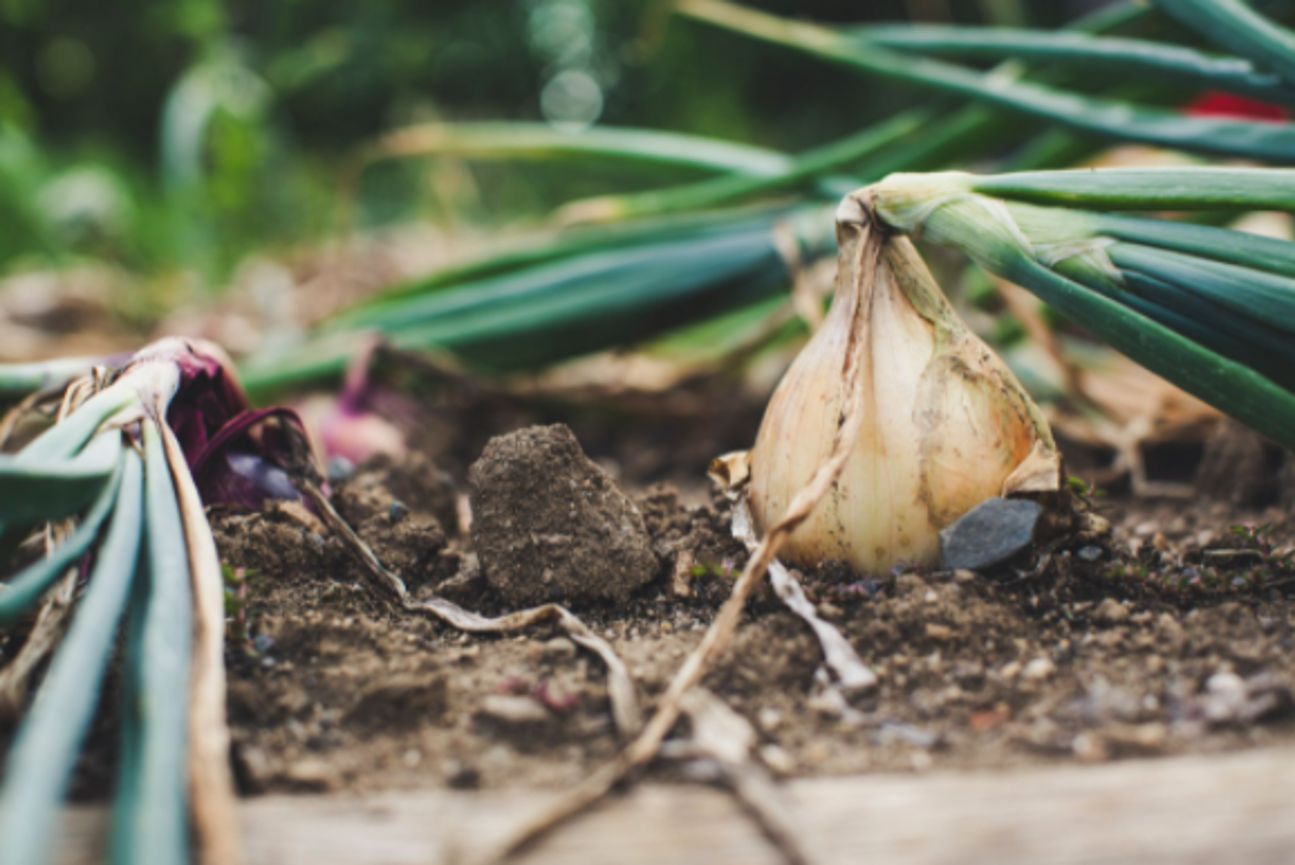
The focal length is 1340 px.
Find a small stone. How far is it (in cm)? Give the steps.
Position in the image: (989, 534)
Edges: (944, 556), (1042, 509)
Size in the image = sqrt((1042 - 944)**2 + (556 - 509)**2) = 109 px
Physical size ~ 2.7 cm
Distance from the camera = focal length * physical size / size in the image = 1340 * 2.7 / 109 = 33.2 cm
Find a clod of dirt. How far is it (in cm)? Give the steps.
Position in the image: (554, 523)
Edges: (482, 453), (630, 592)
Size in the image = sqrt((630 - 482)**2 + (592 - 453)**2) = 203 px
Physical size ~ 5.4 cm
Distance from the camera = focal length * physical size / size in the image = 1340 * 5.4 / 203 = 35.6 cm
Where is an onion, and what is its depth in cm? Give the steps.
Position in the image: (906, 415)
Edges: (870, 196), (883, 568)
Size in the image = sqrt((883 - 870)**2 + (568 - 196)**2) = 372 px
Physical size ~ 9.4 cm
Distance from the camera = focal length * physical size / size in the image = 1340 * 9.4 / 372 = 33.9 cm
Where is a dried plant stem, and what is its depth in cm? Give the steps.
Position in the image: (494, 626)
Edges: (305, 491), (637, 693)
Size in the image = sqrt((637 - 305)**2 + (693 - 491)**2) = 389 px
Physical size ~ 9.3 cm
Distance from the camera = focal length * physical size / size in the image = 1340 * 9.3 / 389 = 32.0 cm
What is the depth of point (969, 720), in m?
0.291
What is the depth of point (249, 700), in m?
0.300
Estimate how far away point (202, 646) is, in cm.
28.1
